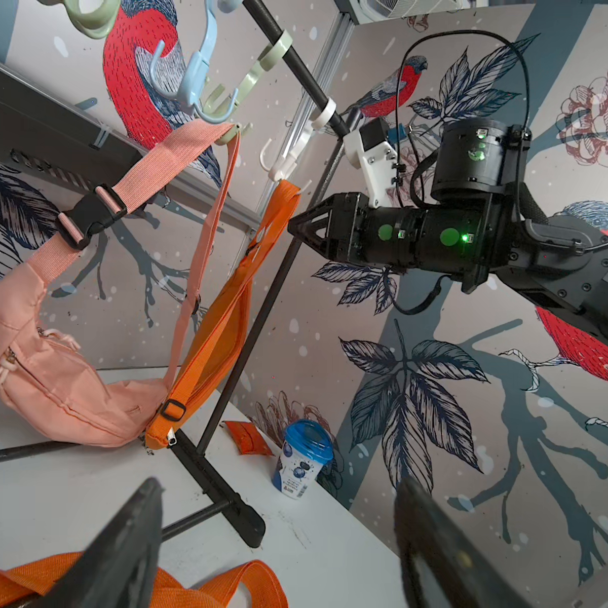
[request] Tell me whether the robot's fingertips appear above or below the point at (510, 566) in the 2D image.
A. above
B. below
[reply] A. above
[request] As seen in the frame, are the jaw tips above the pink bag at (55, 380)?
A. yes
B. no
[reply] B. no
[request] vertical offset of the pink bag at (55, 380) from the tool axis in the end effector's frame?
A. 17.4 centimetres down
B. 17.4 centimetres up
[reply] A. 17.4 centimetres down
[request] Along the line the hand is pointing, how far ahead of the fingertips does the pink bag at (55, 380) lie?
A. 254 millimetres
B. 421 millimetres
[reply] A. 254 millimetres
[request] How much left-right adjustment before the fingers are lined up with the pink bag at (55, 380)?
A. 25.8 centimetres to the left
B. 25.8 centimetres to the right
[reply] A. 25.8 centimetres to the left
